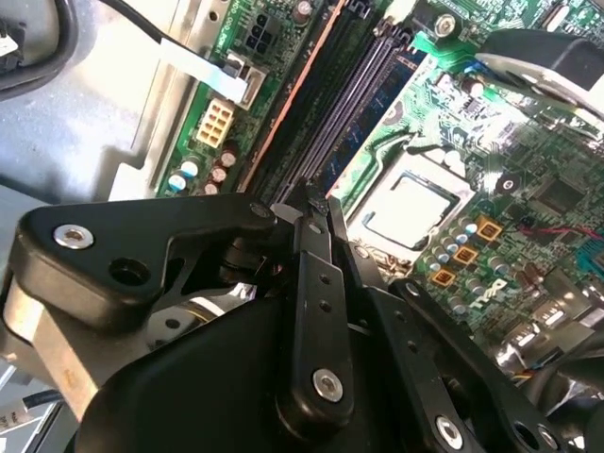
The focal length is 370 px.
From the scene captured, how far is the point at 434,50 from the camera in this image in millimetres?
156

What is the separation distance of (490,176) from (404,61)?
7.6cm

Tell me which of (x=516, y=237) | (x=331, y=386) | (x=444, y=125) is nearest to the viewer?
(x=331, y=386)

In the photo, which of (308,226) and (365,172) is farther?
(365,172)

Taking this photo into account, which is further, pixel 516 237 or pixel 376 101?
pixel 516 237

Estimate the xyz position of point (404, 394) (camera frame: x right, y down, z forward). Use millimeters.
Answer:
(20, 32, 70)

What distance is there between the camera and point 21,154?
0.635 ft

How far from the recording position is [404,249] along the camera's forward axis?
8.08 inches

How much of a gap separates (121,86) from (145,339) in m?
0.15

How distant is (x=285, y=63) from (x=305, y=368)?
130mm

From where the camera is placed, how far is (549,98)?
114 mm

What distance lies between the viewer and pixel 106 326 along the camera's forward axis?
6.6 cm

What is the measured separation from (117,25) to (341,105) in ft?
0.34

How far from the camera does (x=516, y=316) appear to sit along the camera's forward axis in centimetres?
24.2

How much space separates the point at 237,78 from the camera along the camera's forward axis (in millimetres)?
141

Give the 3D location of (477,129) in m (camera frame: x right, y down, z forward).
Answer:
(0.083, -0.045, 0.175)

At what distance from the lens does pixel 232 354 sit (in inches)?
2.71

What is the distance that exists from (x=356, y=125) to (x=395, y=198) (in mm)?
44

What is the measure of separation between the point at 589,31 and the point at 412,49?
0.07 meters

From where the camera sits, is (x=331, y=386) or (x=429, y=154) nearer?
(x=331, y=386)

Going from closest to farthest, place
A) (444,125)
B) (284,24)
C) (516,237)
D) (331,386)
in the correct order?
1. (331,386)
2. (284,24)
3. (444,125)
4. (516,237)

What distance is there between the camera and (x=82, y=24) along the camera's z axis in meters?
0.16

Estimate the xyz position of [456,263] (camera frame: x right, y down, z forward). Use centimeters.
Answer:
(8.9, 2.2, 21.2)
